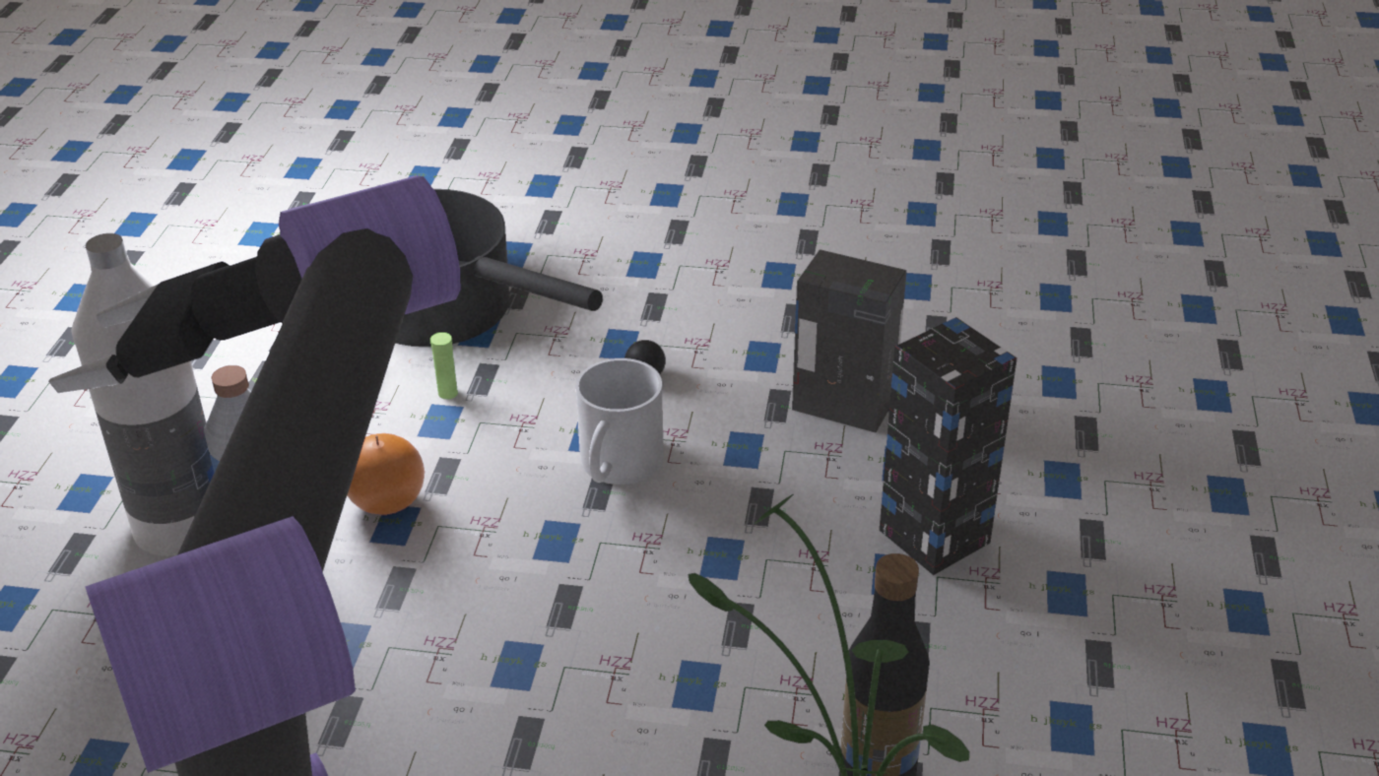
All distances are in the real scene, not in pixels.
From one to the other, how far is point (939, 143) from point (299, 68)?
0.88 metres

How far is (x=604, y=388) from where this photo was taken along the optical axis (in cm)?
157.6

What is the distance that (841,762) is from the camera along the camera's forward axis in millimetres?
1008

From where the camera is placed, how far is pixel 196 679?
0.71 metres

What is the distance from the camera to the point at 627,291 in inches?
71.24

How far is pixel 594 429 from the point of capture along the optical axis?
1.52 metres

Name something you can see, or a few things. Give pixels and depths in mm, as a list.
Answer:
- bottle [144, 414]: 1381 mm

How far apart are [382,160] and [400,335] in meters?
0.40

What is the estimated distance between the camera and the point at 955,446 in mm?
1366

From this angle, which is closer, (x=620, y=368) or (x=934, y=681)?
(x=934, y=681)

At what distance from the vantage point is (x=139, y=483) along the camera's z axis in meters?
1.43

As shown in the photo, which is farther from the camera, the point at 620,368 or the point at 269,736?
the point at 620,368

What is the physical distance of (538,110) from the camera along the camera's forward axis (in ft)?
7.02

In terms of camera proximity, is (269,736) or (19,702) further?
(19,702)

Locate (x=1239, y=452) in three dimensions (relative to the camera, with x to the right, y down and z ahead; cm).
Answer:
(53.6, 6.3, 158.2)

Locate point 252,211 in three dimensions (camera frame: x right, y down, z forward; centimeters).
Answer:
(-52.4, -21.2, 194.9)

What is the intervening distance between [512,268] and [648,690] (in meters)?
0.51

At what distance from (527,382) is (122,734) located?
547 millimetres
